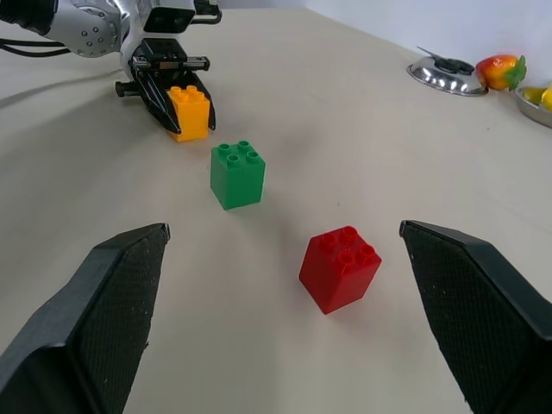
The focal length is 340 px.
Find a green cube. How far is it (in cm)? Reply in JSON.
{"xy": [238, 167], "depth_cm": 24.4}
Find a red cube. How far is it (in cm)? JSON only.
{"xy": [341, 263], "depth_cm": 18.7}
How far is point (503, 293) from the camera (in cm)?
6.2
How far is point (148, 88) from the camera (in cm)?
32.0
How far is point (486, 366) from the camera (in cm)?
6.6
